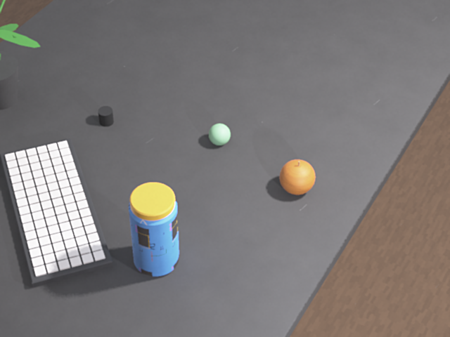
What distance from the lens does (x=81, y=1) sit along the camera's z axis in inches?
73.82

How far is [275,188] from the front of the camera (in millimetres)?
1498

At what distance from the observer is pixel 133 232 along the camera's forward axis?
51.18 inches

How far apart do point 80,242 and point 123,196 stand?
0.132 m

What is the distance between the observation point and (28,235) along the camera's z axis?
54.88 inches

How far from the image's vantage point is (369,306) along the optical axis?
7.755ft

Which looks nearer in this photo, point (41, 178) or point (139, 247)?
point (139, 247)

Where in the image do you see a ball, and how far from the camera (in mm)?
(219, 134), 1541 mm

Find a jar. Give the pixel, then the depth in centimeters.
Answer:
(154, 229), 127.0 centimeters

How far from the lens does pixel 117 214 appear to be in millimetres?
1451

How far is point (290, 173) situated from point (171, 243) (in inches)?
10.30

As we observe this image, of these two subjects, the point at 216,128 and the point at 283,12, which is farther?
the point at 283,12

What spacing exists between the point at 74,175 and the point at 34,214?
0.106 meters

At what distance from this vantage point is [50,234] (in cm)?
139.8

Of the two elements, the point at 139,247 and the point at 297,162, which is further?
the point at 297,162

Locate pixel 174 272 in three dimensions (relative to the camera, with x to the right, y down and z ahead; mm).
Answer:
(-82, 167, 1368)

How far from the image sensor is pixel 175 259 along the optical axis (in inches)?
53.31

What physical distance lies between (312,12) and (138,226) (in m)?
0.792

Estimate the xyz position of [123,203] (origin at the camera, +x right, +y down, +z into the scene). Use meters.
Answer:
(-0.175, 0.060, 1.468)
